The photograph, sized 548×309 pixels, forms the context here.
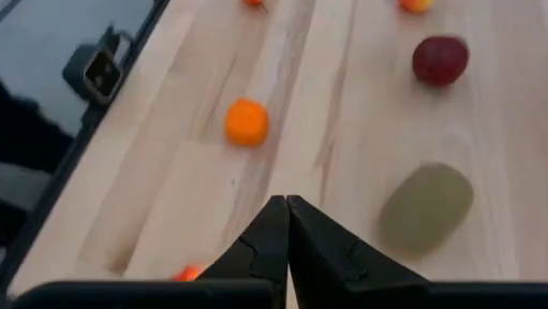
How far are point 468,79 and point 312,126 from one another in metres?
0.16

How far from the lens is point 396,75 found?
347 mm

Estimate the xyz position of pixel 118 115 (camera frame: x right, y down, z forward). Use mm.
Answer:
(-160, -40, 343)

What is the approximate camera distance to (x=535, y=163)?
11.53 inches

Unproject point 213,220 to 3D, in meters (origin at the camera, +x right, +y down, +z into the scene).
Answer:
(-0.050, 0.054, 0.282)

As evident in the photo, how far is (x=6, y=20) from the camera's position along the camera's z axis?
1.80 m

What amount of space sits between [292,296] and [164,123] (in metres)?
0.20

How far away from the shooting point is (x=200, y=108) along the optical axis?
1.120ft

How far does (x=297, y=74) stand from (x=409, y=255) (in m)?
0.20

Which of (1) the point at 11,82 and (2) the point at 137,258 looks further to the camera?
(1) the point at 11,82

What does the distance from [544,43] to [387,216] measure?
26.7 centimetres

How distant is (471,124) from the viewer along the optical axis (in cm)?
31.4

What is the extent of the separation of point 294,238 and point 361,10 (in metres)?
0.38

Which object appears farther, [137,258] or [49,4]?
[49,4]

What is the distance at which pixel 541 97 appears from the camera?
32.4cm

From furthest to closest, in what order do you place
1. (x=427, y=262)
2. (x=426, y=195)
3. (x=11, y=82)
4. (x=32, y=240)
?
(x=11, y=82)
(x=32, y=240)
(x=427, y=262)
(x=426, y=195)

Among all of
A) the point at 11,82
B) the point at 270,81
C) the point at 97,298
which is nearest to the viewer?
the point at 97,298

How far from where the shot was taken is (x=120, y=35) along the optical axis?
0.38 metres

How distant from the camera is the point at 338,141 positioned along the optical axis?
0.31 metres

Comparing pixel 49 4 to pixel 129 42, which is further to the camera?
pixel 49 4

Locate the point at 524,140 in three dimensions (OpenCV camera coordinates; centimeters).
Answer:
(21.1, -1.2, 30.4)

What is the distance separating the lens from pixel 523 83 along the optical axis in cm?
33.4

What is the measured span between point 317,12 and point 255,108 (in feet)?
0.56
